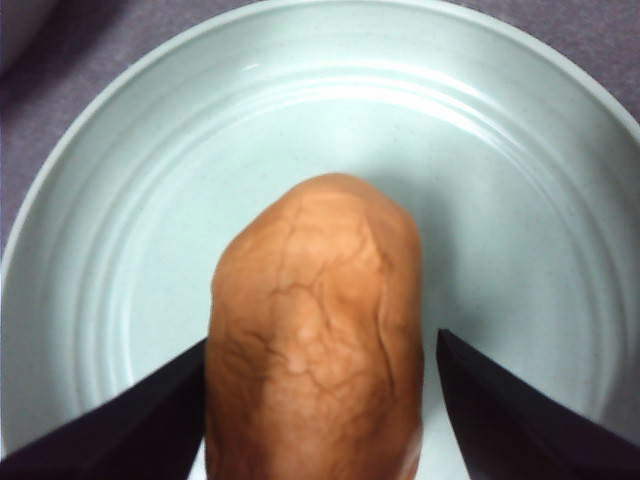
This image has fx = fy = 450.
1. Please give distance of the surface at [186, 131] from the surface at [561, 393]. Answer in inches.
5.6 inches
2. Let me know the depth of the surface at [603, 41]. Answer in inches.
5.8 inches
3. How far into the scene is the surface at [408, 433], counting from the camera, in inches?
3.6 inches
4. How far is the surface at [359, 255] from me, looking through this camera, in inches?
3.7 inches
